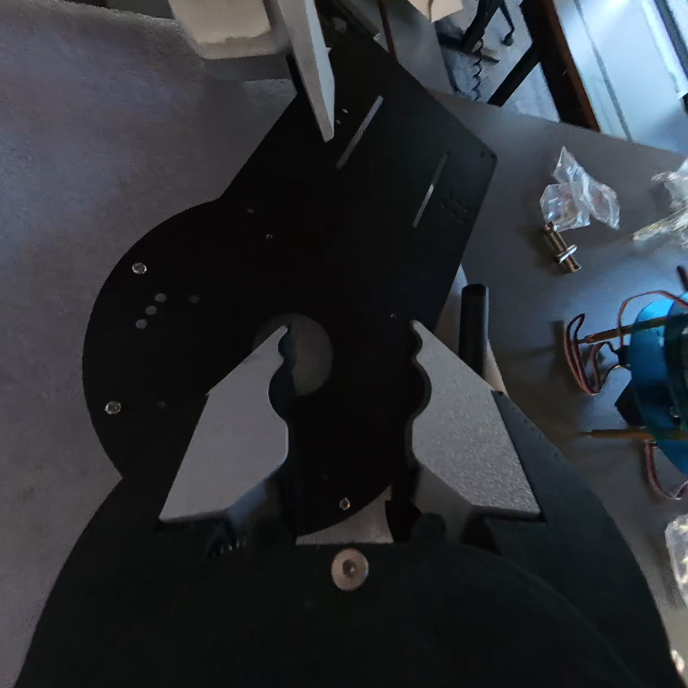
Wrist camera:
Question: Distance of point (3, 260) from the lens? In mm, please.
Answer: 136 mm

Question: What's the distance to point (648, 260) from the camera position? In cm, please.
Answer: 30.2 cm

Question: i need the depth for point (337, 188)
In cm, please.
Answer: 17.4 cm

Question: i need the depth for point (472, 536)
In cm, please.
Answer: 6.2 cm

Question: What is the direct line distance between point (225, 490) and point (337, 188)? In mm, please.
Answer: 160 mm

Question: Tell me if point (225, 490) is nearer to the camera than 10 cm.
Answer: yes

